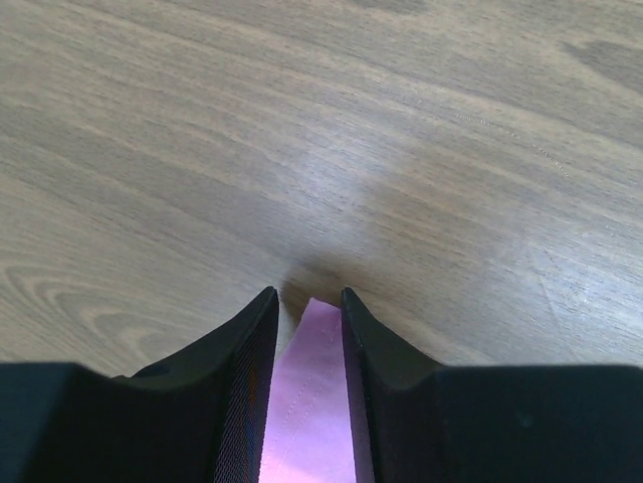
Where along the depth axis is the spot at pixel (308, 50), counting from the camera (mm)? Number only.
147
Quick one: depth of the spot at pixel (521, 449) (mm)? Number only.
29
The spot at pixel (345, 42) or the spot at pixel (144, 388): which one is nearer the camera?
spot at pixel (144, 388)
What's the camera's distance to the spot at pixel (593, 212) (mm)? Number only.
135
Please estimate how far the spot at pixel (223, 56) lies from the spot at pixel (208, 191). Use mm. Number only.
53
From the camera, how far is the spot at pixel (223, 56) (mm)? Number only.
153
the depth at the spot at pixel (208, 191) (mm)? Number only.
160
